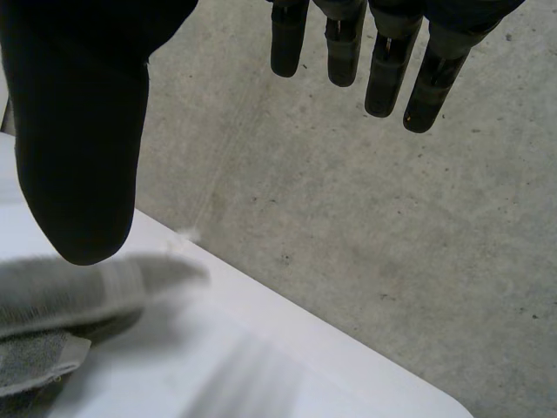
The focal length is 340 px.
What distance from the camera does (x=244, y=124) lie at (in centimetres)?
68.9

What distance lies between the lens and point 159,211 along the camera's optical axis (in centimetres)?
76.7

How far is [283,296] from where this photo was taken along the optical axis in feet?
2.329

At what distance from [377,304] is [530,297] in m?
0.258

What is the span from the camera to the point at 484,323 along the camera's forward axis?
61.5 cm

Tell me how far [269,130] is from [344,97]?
15.5 centimetres

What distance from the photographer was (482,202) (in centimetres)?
59.1

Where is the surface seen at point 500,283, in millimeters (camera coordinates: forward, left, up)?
(599, -397, -136)

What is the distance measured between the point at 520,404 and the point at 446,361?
0.139m

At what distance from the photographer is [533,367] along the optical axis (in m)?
0.602

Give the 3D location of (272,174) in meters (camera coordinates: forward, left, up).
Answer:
(0.687, 0.005, 0.063)

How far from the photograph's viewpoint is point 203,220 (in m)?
0.742

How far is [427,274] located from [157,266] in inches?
19.44

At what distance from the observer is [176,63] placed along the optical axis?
71.3cm

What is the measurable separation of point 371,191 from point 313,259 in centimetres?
17.6

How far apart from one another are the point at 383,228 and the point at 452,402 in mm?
346

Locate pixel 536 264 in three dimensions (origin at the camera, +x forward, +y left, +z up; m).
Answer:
(0.580, -0.446, -0.099)

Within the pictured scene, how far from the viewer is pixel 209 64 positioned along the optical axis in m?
0.693
